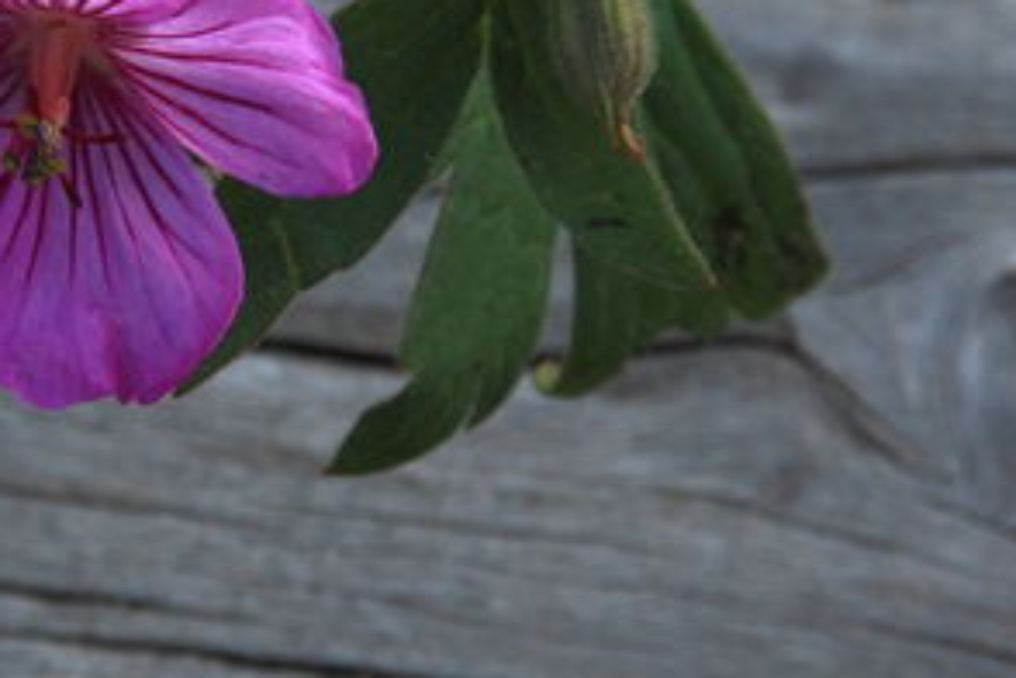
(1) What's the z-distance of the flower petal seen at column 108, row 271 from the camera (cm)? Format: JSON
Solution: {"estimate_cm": 18.6}
